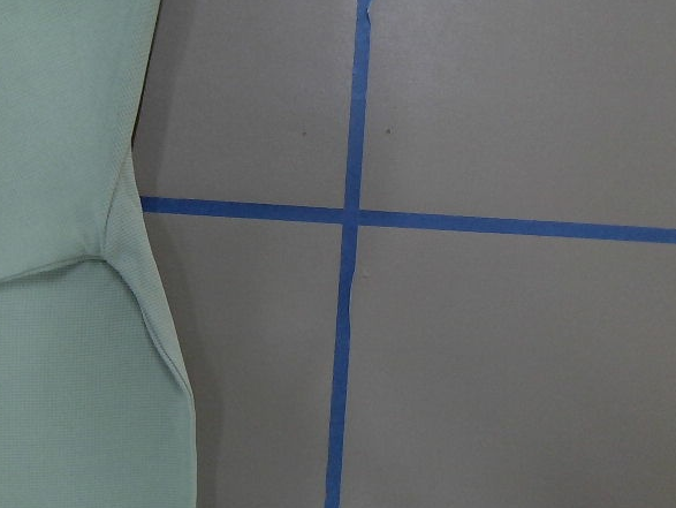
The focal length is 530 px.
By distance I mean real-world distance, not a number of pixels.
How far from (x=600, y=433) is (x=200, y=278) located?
284 millimetres

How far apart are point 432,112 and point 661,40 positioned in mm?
164

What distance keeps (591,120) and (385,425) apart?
0.244 metres

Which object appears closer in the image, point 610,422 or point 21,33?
point 21,33

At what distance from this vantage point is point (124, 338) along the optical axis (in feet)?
1.112

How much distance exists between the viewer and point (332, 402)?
347mm

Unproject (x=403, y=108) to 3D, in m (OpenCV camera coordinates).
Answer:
(0.043, -0.095, 0.348)

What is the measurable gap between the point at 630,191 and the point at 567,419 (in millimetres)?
158

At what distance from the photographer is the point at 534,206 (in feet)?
1.158

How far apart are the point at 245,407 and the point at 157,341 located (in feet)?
0.232

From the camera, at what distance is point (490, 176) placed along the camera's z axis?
351 mm

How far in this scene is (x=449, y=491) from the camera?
351mm

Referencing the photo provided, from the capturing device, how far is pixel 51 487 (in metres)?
0.335

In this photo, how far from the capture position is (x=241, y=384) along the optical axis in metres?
0.344

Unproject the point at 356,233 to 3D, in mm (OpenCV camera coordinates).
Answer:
(12, -14, 347)

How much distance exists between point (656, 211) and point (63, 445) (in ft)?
1.363

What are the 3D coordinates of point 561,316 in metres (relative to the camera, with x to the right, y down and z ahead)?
(0.148, 0.041, 0.354)

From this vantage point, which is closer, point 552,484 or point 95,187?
point 95,187

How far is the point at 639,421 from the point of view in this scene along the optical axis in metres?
0.357

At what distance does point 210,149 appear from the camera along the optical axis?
343 millimetres
